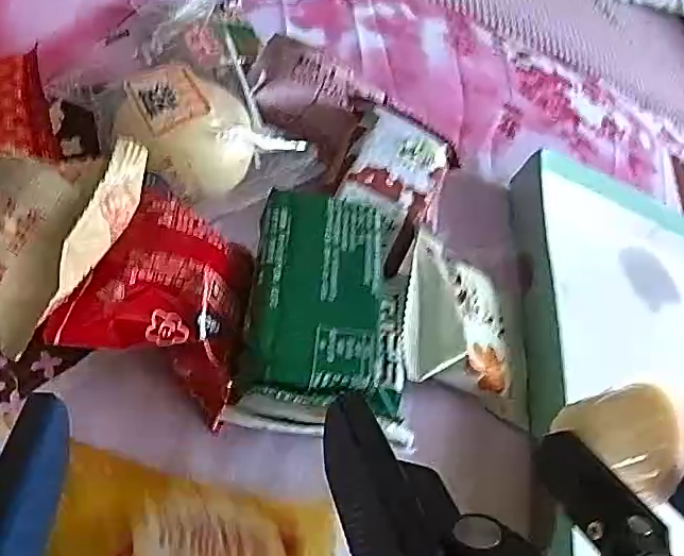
Question: Is it the case that the spot at pixel x=300, y=393 lies farther from the camera than the spot at pixel x=556, y=184? Answer yes or no.
Answer: no

Question: Is it the case that the spot at pixel x=448, y=243 lies farther from the camera than the spot at pixel x=274, y=346? Answer yes or no.
Answer: yes

Question: Is it the case that the spot at pixel x=151, y=353 lies farther from the camera than the spot at pixel x=505, y=414? Answer yes or no.
Answer: no

Question: How far does the spot at pixel x=584, y=407 lie from the point of view of this shot? No need to be exact. Reply in plain English.
Answer: I'd estimate 19cm.

Question: What's the distance between the spot at pixel x=151, y=353 and the spot at pixel x=505, y=414? No need to be exact. Reply in plain English.
Answer: ~15cm

